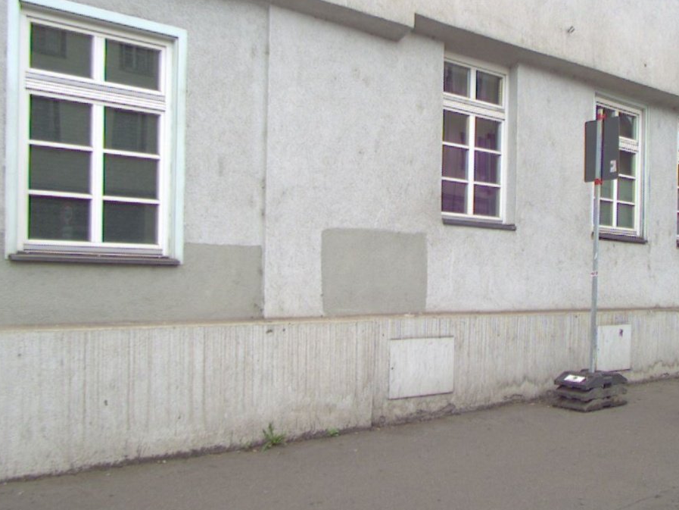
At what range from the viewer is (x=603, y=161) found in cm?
776

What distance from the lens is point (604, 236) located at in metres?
8.87

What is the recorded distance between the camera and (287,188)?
622cm

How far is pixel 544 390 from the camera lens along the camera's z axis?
8.00 meters

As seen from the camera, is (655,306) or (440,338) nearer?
(440,338)

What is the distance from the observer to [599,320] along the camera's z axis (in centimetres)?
863

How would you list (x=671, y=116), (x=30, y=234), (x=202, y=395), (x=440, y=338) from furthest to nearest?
(x=671, y=116) > (x=440, y=338) > (x=202, y=395) > (x=30, y=234)

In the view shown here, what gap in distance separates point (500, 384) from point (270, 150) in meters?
3.36

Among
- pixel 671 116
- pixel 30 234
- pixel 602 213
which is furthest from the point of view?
pixel 671 116

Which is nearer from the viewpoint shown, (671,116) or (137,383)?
(137,383)

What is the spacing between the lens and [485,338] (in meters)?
7.43

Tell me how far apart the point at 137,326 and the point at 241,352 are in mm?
843

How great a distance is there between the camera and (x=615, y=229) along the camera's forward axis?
916cm

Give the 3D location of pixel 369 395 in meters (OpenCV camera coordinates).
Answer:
(0.27, 1.18, 6.52)

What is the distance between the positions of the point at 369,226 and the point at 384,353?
1090mm

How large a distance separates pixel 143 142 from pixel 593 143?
4726 millimetres

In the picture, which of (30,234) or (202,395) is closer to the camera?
(30,234)

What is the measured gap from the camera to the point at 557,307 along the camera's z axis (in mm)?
8273

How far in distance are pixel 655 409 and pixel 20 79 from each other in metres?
6.32

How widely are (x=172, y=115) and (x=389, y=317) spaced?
2.47 meters

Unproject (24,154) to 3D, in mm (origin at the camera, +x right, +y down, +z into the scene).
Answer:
(-2089, -633, 5158)

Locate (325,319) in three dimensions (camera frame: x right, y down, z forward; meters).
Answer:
(-0.11, 0.52, 6.23)

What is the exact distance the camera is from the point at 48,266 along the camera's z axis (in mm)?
5132
